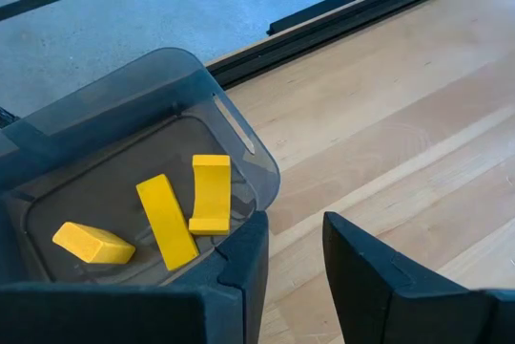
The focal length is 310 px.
Tell me whether the jaws would still fall short of the grey bin at (72, 143) once pushed 40 centimeters along their axis. Write 1 for yes and 0 for no.
0

From the jaws, how far left or right is the grey bin at (72, 143)?
17.2 centimeters left.

